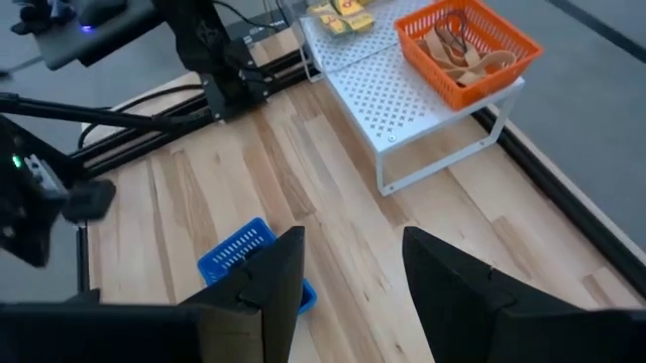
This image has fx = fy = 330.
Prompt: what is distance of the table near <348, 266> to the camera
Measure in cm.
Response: 49.4 cm

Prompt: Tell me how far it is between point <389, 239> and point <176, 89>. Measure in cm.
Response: 58.5 cm

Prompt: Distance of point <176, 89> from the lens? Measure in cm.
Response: 74.6 cm

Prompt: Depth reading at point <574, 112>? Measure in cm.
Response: 153.9 cm

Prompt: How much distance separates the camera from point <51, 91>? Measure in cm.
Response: 223.8 cm

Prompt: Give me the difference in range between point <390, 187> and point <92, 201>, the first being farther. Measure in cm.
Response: 21.7 cm

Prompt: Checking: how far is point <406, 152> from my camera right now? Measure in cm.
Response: 56.9 cm

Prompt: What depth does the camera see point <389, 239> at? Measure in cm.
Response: 50.2 cm

